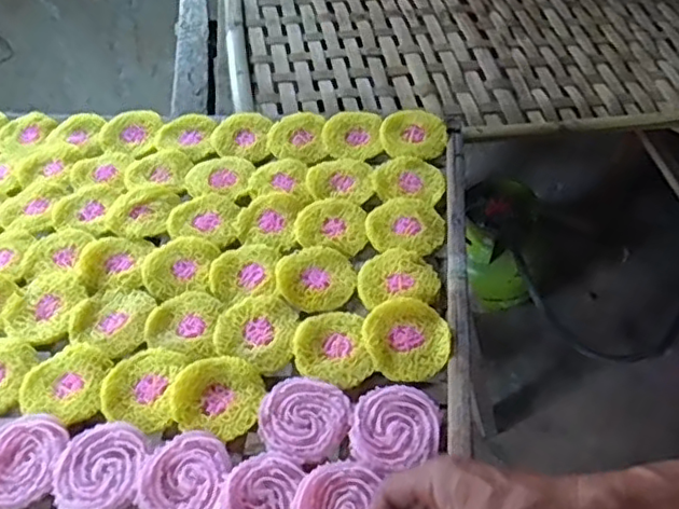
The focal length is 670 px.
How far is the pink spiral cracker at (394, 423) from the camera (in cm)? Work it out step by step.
Edges: (348, 434), (439, 434)
True size ≈ 7.5 cm
Size in pixels = 439 - 348 = 91 px
Distance = focal length × true size / size in pixels = 670 × 7.5 / 91 = 55.2 cm
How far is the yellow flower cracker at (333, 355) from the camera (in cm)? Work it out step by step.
Edges: (294, 362), (372, 362)
True size ≈ 7.0 cm
Size in pixels = 372 - 294 = 78 px
Distance = focal length × true size / size in pixels = 670 × 7.0 / 78 = 60.1 cm
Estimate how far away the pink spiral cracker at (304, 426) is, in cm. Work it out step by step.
Edges: (258, 416), (351, 416)
True size ≈ 7.7 cm
Size in pixels = 351 - 258 = 93 px
Distance = focal length × true size / size in pixels = 670 × 7.7 / 93 = 55.5 cm
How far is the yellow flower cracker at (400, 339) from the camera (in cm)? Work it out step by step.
Edges: (362, 339), (451, 339)
True size ≈ 8.1 cm
Size in pixels = 451 - 362 = 89 px
Distance = focal length × true size / size in pixels = 670 × 8.1 / 89 = 61.0 cm
